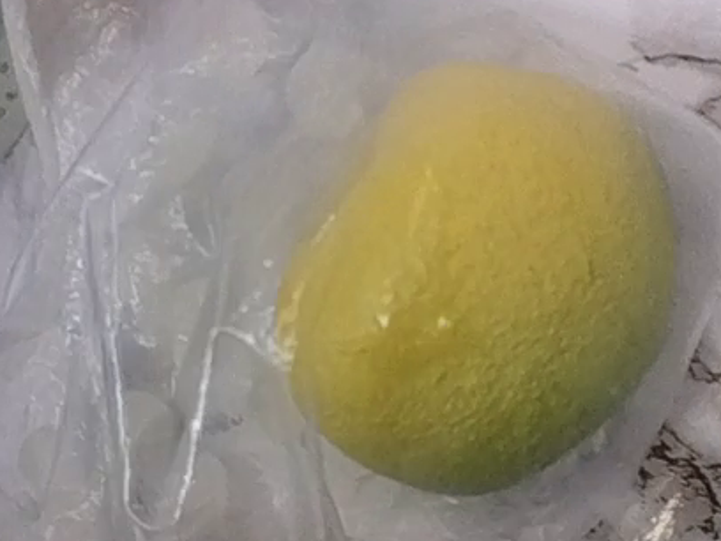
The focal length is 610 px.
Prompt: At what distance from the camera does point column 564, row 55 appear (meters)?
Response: 0.149 m.

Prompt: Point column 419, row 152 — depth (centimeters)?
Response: It's roughly 9.2 cm from the lens.

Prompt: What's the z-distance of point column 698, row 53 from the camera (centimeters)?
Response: About 12.8 cm from the camera.

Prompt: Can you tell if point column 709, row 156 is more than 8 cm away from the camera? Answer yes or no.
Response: Yes

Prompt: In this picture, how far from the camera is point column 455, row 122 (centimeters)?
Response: It's roughly 9.3 cm from the lens.

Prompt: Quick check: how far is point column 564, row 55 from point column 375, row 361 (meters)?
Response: Somewhere around 0.109 m.

